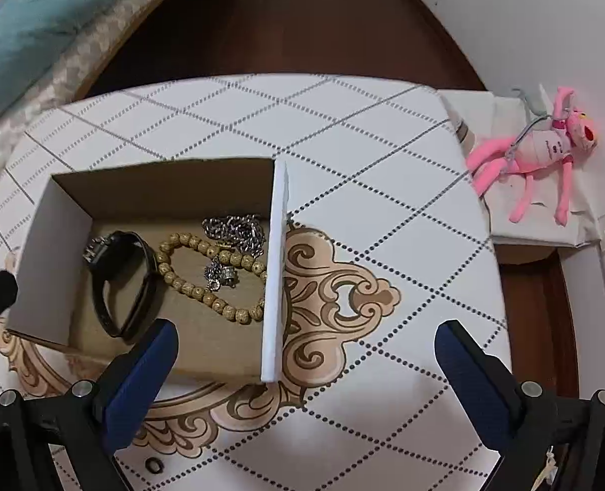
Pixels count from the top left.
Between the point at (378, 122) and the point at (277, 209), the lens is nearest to the point at (277, 209).
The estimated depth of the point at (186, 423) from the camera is 17.1 cm.
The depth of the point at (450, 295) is 20.7 cm.
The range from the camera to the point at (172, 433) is 16.7 cm.
